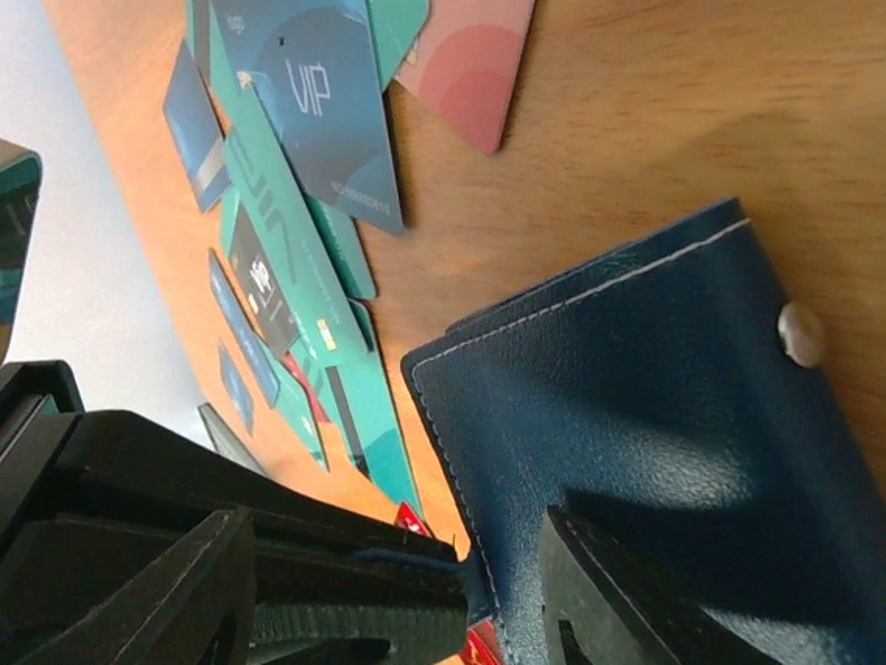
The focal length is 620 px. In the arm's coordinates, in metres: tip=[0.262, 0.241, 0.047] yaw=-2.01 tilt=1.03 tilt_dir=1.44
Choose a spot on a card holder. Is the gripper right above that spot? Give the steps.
Card holder: pixel (632, 393)
Spot straight below the gripper: (503, 482)
Offset right in the image ≈ 0.014 m
Offset up in the image ≈ 0.033 m
Image right, in the arm's axes = (cos(yaw), sin(yaw)) = (cos(-2.01), sin(-2.01)) = (-0.425, -0.905)
Image up, in the arm's axes = (-sin(yaw), cos(yaw)) = (0.905, -0.425)
Move = offset right · image right + offset up · image up = 0.014 · (-0.425, -0.905) + 0.033 · (0.905, -0.425) = (0.024, -0.027) m
Goal = tip + move = (0.262, 0.241) + (0.024, -0.027) = (0.286, 0.214) m
Length of the move = √(0.024² + (-0.027)²) = 0.036 m
Lined up (within 0.02 m)? 0.036 ≥ 0.02, so no
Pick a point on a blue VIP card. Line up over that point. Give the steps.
Blue VIP card: pixel (189, 112)
Spot straight below the gripper: (503, 482)
Offset right in the image ≈ -0.215 m
Offset up in the image ≈ -0.009 m, ignoring height (the point only appears above the landing spot because of the viewpoint)
Image right, in the arm's axes = (cos(yaw), sin(yaw)) = (cos(-2.01), sin(-2.01)) = (-0.425, -0.905)
Image up, in the arm's axes = (-sin(yaw), cos(yaw)) = (0.905, -0.425)
Move = offset right · image right + offset up · image up = -0.215 · (-0.425, -0.905) + (-0.009) · (0.905, -0.425) = (0.083, 0.198) m
Goal = tip + move = (0.262, 0.241) + (0.083, 0.198) = (0.345, 0.439) m
Length of the move = √(0.083² + 0.198²) = 0.215 m
Lined up before moving (within 0.02 m)? 0.215 ≥ 0.02, so no
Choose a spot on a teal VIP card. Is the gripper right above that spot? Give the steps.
Teal VIP card: pixel (296, 259)
Spot straight below the gripper: (503, 482)
Offset right in the image ≈ -0.112 m
Offset up in the image ≈ -0.023 m, ignoring height (the point only appears above the landing spot because of the viewpoint)
Image right, in the arm's axes = (cos(yaw), sin(yaw)) = (cos(-2.01), sin(-2.01)) = (-0.425, -0.905)
Image up, in the arm's axes = (-sin(yaw), cos(yaw)) = (0.905, -0.425)
Move = offset right · image right + offset up · image up = -0.112 · (-0.425, -0.905) + (-0.023) · (0.905, -0.425) = (0.027, 0.111) m
Goal = tip + move = (0.262, 0.241) + (0.027, 0.111) = (0.289, 0.352) m
Length of the move = √(0.027² + 0.111²) = 0.114 m
Lined up (within 0.02 m)? 0.114 ≥ 0.02, so no
